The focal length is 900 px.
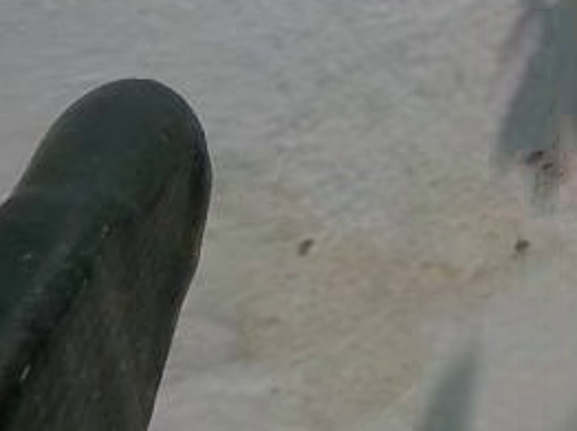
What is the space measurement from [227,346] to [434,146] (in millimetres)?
68

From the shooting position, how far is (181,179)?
93 mm

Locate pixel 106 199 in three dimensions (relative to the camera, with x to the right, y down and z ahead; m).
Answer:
(-0.015, -0.002, 0.078)

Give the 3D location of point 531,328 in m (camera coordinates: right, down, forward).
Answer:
(0.071, 0.033, 0.257)

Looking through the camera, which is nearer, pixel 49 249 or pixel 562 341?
pixel 49 249

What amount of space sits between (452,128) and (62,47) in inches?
3.69

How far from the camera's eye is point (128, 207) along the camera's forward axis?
0.079 metres

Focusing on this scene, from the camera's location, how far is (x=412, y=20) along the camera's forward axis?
7.78 inches

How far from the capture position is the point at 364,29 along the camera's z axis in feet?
0.634

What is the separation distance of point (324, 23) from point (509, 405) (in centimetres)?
13.9

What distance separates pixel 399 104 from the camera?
0.205 m

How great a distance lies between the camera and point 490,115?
217 mm

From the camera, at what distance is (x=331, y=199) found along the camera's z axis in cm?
20.9

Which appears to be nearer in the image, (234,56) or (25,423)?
(25,423)

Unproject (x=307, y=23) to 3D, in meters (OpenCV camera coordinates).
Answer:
(0.004, -0.041, 0.187)

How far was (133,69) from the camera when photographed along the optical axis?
17.7cm

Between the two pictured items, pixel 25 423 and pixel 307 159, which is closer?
pixel 25 423

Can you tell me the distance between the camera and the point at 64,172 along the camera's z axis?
8.4 cm

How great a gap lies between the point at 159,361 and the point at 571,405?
0.716ft

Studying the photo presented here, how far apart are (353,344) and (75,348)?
16.5 centimetres

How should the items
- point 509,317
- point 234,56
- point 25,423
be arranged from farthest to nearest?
point 509,317
point 234,56
point 25,423

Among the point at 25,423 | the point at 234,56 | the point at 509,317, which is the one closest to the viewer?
the point at 25,423

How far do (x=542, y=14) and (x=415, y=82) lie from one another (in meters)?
0.039
